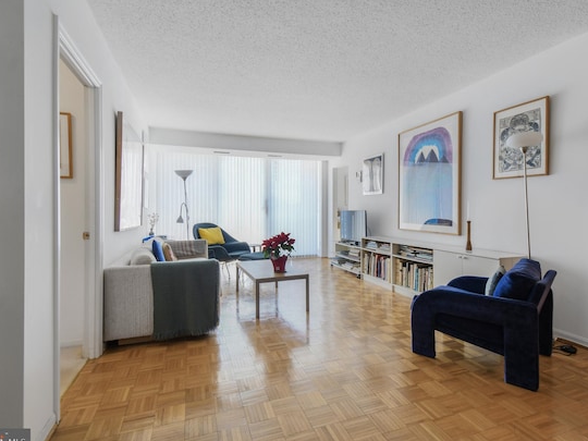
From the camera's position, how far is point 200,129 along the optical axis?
5.92m

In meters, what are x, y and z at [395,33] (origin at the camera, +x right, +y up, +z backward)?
(0.84, 1.54, -2.65)

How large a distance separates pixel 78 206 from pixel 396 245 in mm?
3760

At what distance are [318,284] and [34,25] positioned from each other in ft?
13.9

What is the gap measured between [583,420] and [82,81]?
3.88 m

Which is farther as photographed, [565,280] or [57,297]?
[565,280]

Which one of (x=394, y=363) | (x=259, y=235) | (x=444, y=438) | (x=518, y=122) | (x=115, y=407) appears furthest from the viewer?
(x=259, y=235)

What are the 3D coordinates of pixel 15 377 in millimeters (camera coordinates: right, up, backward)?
(-1193, -674, -1430)

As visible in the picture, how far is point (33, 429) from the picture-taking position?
153 centimetres

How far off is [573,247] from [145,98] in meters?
5.02

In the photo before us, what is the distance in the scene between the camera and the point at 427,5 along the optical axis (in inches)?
90.1

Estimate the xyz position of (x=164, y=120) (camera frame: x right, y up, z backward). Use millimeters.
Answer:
(-2101, 1639, -5378)

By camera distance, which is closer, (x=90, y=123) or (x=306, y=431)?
(x=306, y=431)

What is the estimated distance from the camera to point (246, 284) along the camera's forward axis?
5153 mm

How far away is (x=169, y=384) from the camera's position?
7.11 feet

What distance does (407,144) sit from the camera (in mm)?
4786

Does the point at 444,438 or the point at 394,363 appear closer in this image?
the point at 444,438

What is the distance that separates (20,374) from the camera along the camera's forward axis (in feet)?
4.70

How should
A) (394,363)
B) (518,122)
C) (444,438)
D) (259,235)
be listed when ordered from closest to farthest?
(444,438) → (394,363) → (518,122) → (259,235)

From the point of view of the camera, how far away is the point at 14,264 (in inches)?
57.0

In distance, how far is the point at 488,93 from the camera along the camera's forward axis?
3.52 m

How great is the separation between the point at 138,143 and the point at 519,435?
4593mm

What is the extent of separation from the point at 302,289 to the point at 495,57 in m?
3.58
